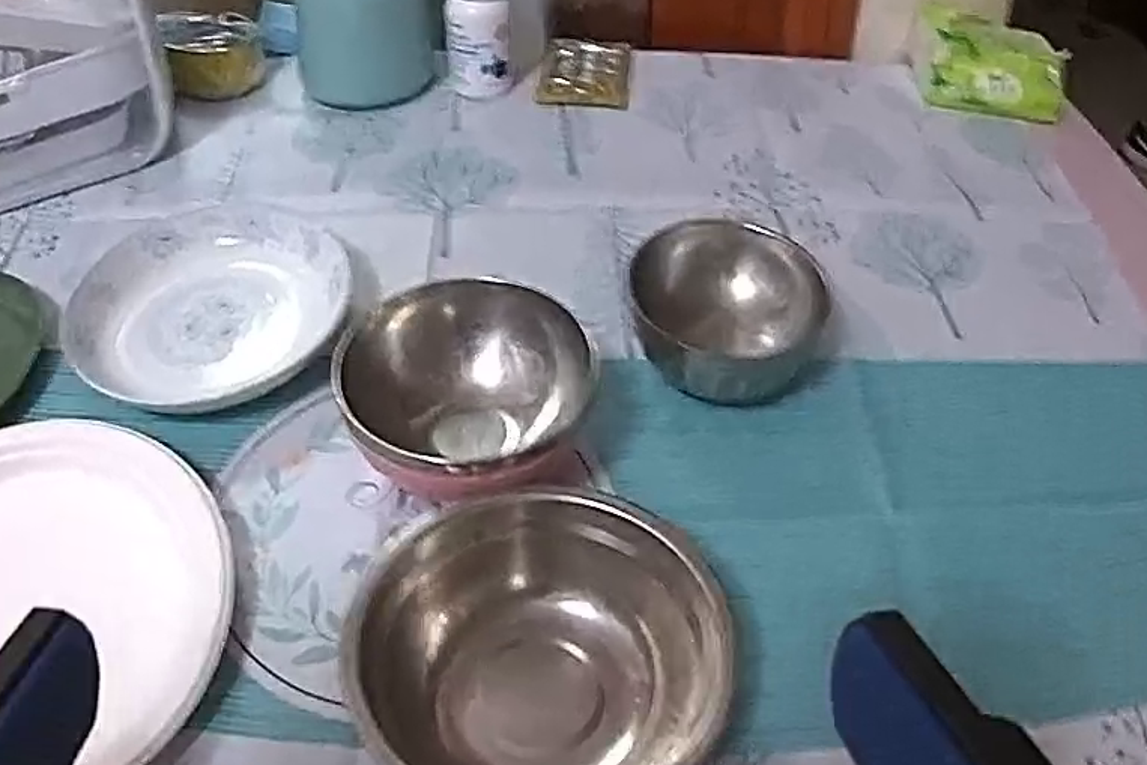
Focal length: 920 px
Is the pink bowl at [466, 385] narrow enough to fit between fingers that open to 28 cm?
Answer:
yes
Horizontal position check: is the patterned white plate at [208, 320] right or left of the small steel bowl at [729, 305] in the image?
Answer:
left
Does the green tissue pack need moving right or left to be centred horizontally in the frame?
Answer:
left
In the picture, would the pink bowl at [466, 385] be moved right or left to get to the small steel bowl at [729, 305]?
Answer:
right
Which side of the image would the small steel bowl at [729, 305] move toward on its way to the big steel bowl at [546, 659], the left or the right?
Answer:
left
quick one: in the image, would the big steel bowl at [546, 659] go down or up to get to the pink bowl at [466, 385]?
Answer:
up
